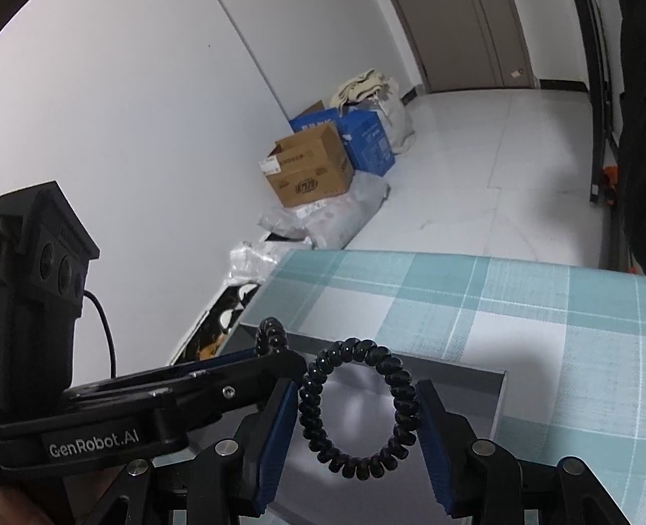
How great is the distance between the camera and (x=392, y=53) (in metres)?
1.82

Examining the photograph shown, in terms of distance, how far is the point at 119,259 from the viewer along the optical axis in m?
0.79

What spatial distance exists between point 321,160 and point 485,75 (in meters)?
1.67

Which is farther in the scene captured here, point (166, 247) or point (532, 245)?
point (166, 247)

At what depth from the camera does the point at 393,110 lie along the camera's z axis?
4.313 ft

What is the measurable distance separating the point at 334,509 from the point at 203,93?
1.16 m

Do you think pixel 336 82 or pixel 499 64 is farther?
pixel 499 64

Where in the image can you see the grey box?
(496, 404)

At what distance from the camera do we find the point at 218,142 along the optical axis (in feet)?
3.30

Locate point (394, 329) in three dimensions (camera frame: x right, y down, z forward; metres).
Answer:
(0.055, 0.051, 0.232)

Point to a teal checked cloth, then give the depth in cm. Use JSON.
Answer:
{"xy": [574, 334], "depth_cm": 15.5}

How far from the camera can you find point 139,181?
813mm

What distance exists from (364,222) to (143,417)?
1050 mm

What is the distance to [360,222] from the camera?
1071 millimetres

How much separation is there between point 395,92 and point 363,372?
4.792 feet

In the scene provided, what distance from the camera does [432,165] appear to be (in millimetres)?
1230

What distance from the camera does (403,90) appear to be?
1.97m

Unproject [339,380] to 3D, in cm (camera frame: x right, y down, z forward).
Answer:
(1.0, 8.1, 20.5)

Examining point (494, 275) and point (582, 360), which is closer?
point (582, 360)
